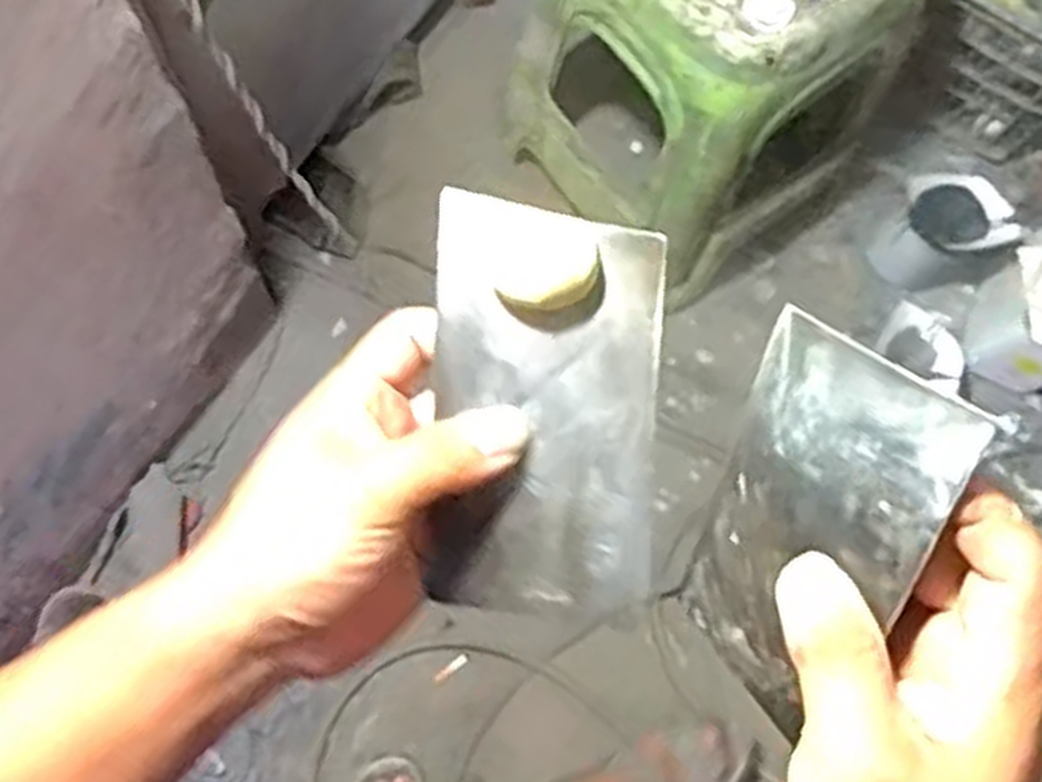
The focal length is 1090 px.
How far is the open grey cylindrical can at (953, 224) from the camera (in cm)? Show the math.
Edges: (872, 239), (1021, 239)
Real span ≈ 19.2 cm
Apparent span = 1021 - 872 = 149 px
Distance = focal length · real span / apparent span = 1090 · 19.2 / 149 = 140.5 cm
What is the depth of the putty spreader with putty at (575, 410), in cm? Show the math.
Edges: (551, 210), (530, 614)
Real span ≈ 13.1 cm
Apparent span = √((551 - 530)² + (614 - 210)²) = 405 px
Distance = focal length · real span / apparent span = 1090 · 13.1 / 405 = 35.3 cm
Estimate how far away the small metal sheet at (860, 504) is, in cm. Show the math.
Edges: (960, 397), (782, 734)
Real span ≈ 11.4 cm
Apparent span = √((960 - 782)² + (734 - 397)²) = 381 px
Distance = focal length · real span / apparent span = 1090 · 11.4 / 381 = 32.6 cm
